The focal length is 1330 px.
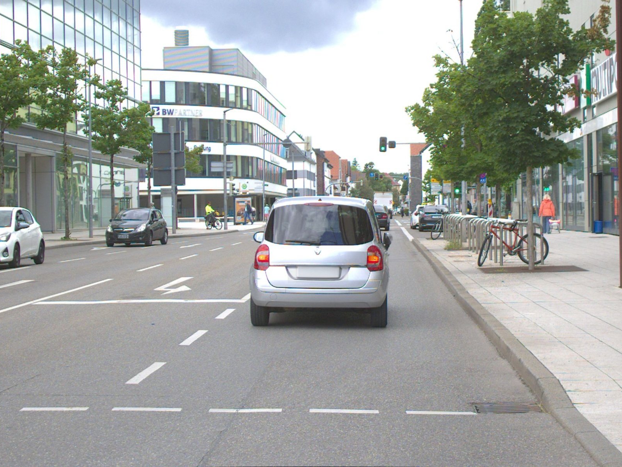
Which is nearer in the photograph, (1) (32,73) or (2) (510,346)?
(2) (510,346)

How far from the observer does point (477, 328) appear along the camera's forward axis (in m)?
15.7

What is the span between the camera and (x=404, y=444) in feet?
27.4

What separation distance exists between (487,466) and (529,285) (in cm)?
1371

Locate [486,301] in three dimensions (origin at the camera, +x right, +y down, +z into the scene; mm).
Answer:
(2375, 921, 18068)

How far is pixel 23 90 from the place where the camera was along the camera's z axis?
150 ft

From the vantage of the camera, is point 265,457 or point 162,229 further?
point 162,229

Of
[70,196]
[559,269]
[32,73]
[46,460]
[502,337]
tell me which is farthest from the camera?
[70,196]

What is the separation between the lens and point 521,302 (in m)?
18.0

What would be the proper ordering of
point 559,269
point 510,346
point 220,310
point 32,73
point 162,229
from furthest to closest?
1. point 162,229
2. point 32,73
3. point 559,269
4. point 220,310
5. point 510,346

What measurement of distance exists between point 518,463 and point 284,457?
4.51ft

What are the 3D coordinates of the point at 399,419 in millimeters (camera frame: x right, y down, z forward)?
(613, 1276, 9198)

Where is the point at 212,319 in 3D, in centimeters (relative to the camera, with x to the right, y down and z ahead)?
(-121, 104, 1634)

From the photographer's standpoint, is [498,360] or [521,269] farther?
[521,269]

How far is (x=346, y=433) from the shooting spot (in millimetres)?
8581

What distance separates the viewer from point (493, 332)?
15069 mm

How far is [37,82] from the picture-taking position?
45070mm

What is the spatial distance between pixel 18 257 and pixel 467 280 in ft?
44.1

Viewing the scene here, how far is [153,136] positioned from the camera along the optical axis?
212 feet

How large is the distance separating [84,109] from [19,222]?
24.7 m

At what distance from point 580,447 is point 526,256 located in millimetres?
22119

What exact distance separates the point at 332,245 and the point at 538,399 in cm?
531

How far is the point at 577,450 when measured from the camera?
26.5ft
